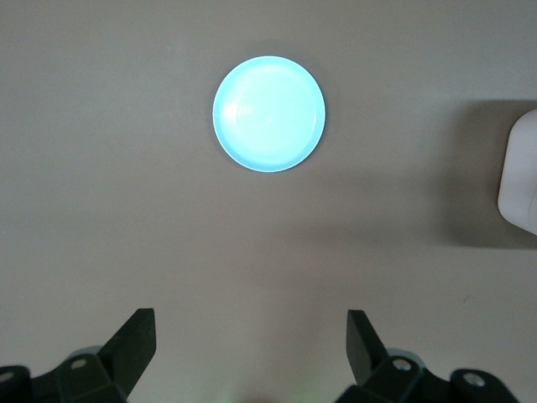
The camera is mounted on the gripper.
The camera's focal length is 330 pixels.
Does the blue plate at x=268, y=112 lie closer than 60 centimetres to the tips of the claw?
yes
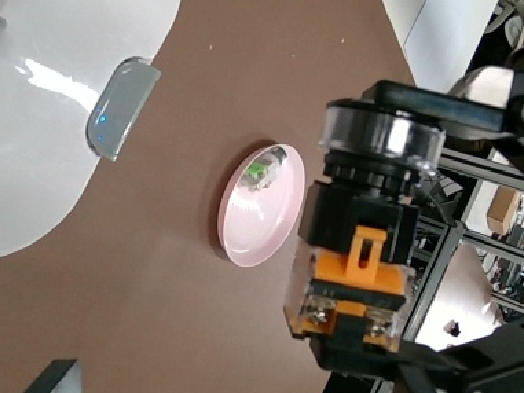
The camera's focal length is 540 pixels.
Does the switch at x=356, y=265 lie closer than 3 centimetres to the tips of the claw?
no
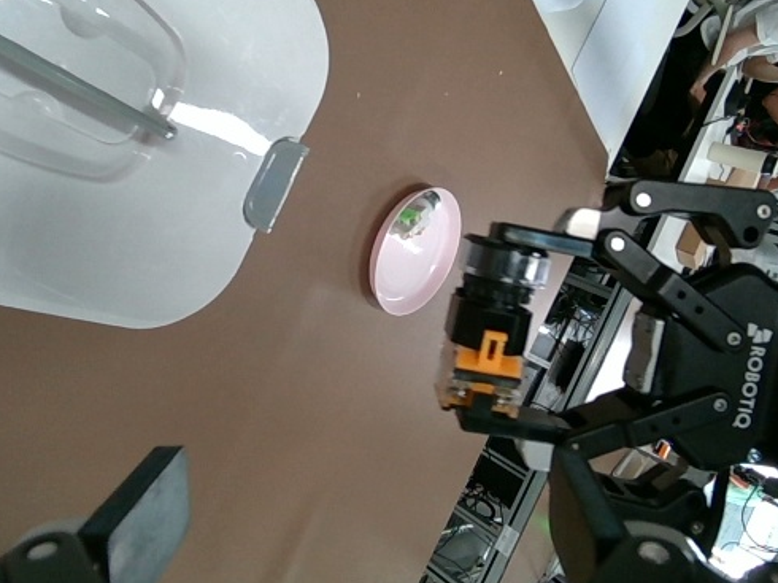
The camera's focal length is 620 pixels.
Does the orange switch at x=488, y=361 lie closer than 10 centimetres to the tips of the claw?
yes
